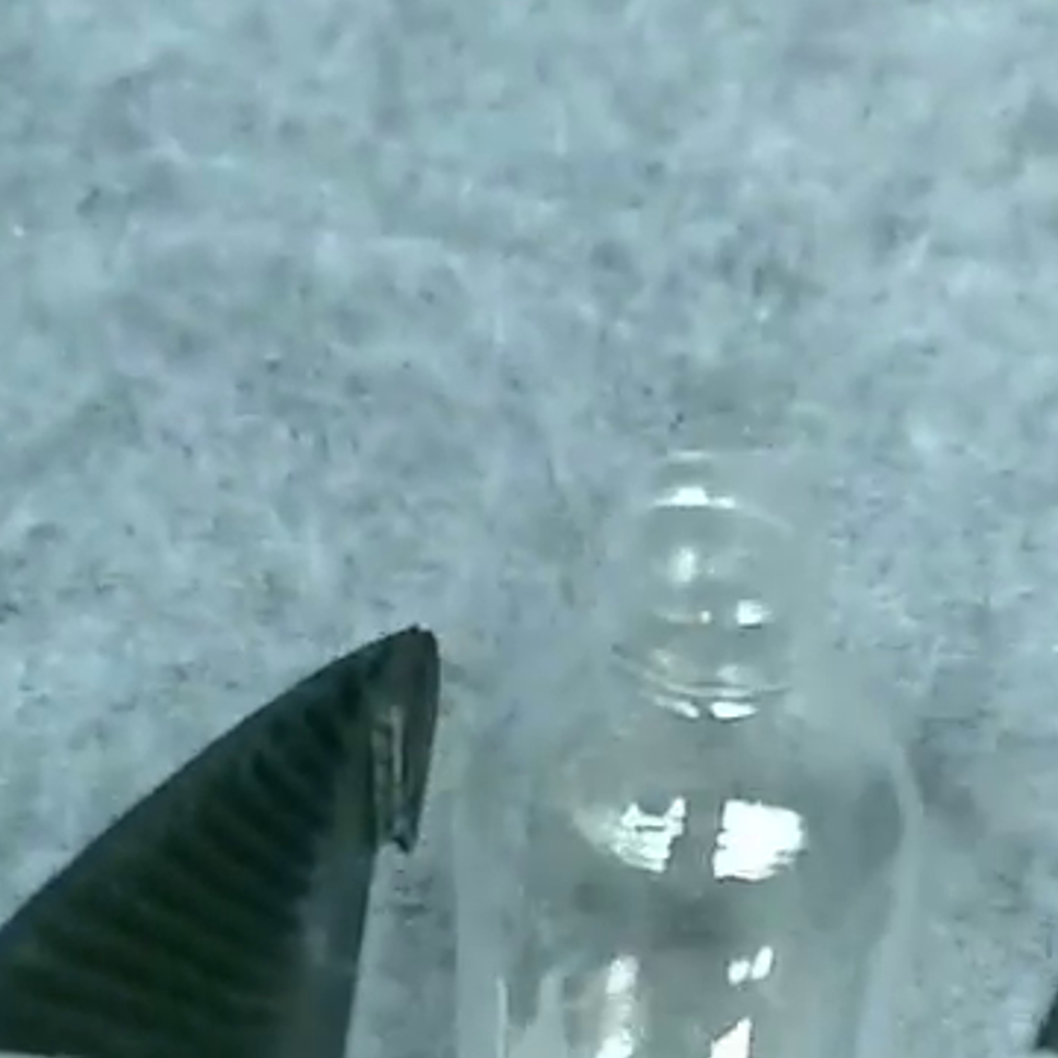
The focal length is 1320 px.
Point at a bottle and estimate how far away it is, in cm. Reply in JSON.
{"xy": [686, 827], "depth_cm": 13.3}
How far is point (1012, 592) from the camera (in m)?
0.13
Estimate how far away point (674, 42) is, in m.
0.11
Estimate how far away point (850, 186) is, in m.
0.12
